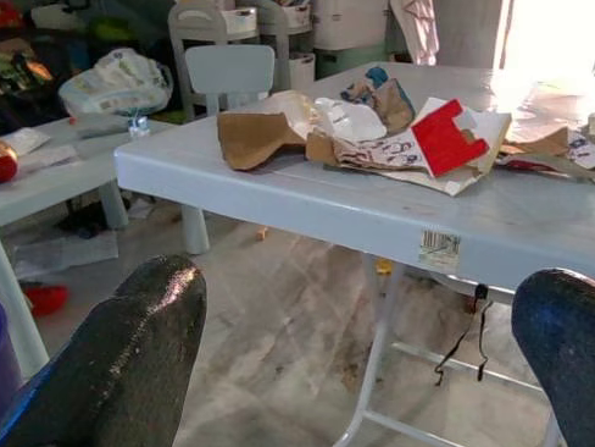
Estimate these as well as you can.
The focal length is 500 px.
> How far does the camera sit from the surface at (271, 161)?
Around 20.4 inches
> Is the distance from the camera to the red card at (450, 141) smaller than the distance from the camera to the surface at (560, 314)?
Nope
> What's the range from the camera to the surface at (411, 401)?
Around 44.5 inches
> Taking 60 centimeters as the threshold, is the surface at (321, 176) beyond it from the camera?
Nope
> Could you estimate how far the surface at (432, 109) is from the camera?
Around 21.2 inches
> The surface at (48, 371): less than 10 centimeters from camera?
Yep
